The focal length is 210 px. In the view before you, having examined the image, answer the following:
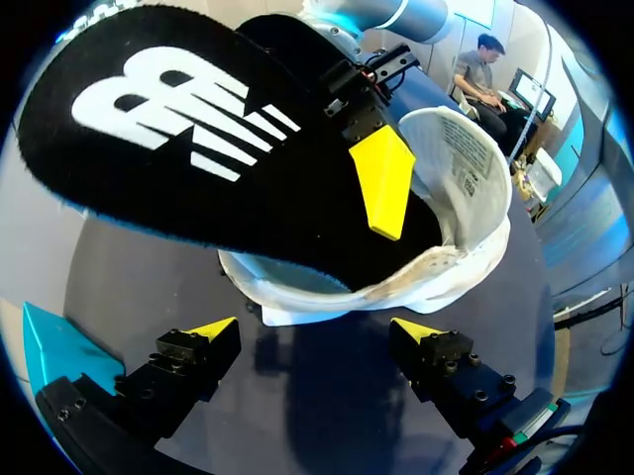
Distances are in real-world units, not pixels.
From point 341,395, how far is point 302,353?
5.5cm

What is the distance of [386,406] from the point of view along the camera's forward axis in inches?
5.70

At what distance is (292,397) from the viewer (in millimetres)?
155

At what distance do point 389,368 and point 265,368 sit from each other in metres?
0.12

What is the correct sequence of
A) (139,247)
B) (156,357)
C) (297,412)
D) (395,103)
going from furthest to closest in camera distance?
(395,103) > (139,247) > (297,412) > (156,357)

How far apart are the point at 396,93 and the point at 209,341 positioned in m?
0.56

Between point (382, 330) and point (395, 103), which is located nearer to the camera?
point (382, 330)

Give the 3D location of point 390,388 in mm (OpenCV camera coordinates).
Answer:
(71, 138, 153)

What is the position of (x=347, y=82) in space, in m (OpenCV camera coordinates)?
(0.017, -0.087, 0.089)

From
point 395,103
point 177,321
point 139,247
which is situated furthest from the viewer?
point 395,103

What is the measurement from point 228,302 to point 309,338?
0.09 meters

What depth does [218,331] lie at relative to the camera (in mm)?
89

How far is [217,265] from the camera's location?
0.22 metres

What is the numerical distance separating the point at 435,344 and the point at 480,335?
0.18 m

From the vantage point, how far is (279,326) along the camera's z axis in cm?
18.6

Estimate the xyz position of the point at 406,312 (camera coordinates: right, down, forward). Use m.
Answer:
(0.090, 0.069, 0.185)

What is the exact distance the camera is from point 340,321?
0.610ft

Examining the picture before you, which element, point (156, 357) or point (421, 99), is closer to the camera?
point (156, 357)

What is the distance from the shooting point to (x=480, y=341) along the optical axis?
0.16 meters

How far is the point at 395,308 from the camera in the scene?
18.7 cm

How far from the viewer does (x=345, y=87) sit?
3.62 inches

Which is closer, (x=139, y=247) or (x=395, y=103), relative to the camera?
(x=139, y=247)
